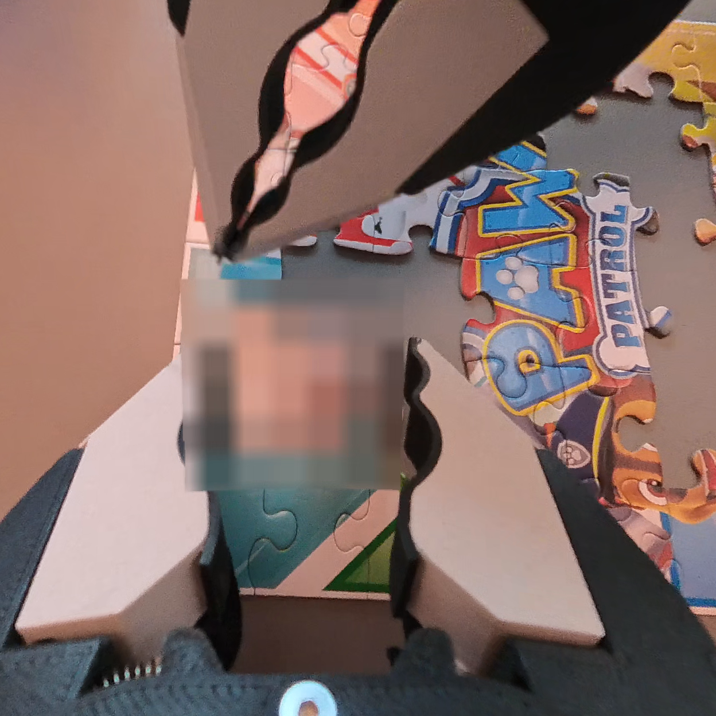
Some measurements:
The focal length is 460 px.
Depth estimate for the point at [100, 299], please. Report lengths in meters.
0.150 m
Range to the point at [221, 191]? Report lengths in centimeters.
12.3 cm
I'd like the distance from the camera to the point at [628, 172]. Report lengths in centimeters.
19.7 cm
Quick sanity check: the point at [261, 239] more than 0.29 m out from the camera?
Nope
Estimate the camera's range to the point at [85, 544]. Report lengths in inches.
2.6 in
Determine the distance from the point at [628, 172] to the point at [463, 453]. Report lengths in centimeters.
16.1 cm
